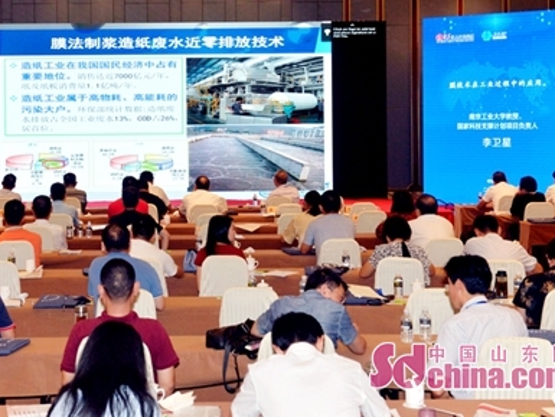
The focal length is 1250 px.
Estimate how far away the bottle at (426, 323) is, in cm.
660.0
